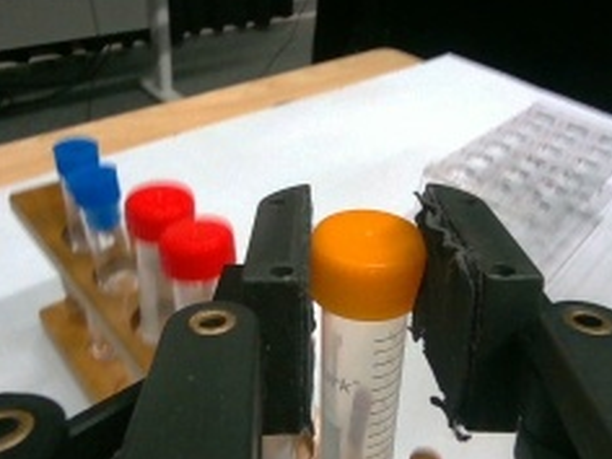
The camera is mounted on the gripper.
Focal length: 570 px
How far away does the orange-capped tube located at (364, 242) sit from the point where this was shot? A rough figure will do. -> Approximately 3 inches.
